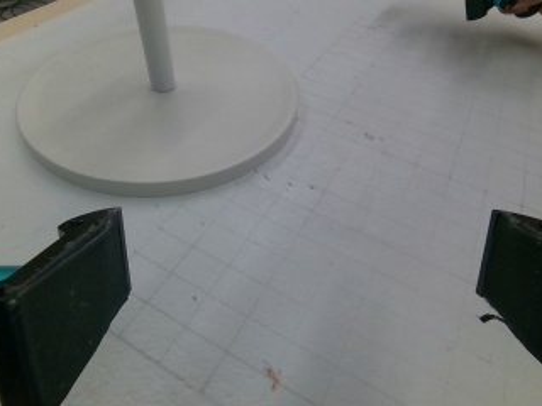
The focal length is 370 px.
Q: How far is the spot at pixel (19, 170) from where the picture was taken?
Options: 38.3 centimeters | 23.2 centimeters | 14.1 centimeters
A: 23.2 centimeters
Q: How much more remote from the camera is the spot at pixel (134, 142) than the spot at pixel (29, 230)?
Options: 3.8 centimeters | 1.1 centimeters | 2.0 centimeters | 7.2 centimeters
A: 3.8 centimeters
Q: Which is nearest the camera out of the spot at pixel (425, 115) and the spot at pixel (397, 220)?
Options: the spot at pixel (397, 220) | the spot at pixel (425, 115)
A: the spot at pixel (397, 220)
Q: In the actual world, the spot at pixel (29, 230) is how far from the spot at pixel (163, 158)?
Options: 8.6 centimeters | 13.9 centimeters | 5.3 centimeters | 22.4 centimeters
A: 8.6 centimeters
Q: Are the camera and the spot at pixel (48, 225) separated by more than 10 centimeters?
Options: No | Yes
A: Yes
Q: depth from camera for the spot at pixel (163, 158)
Options: 48.9 centimeters | 23.5 centimeters | 11.3 centimeters
A: 23.5 centimeters
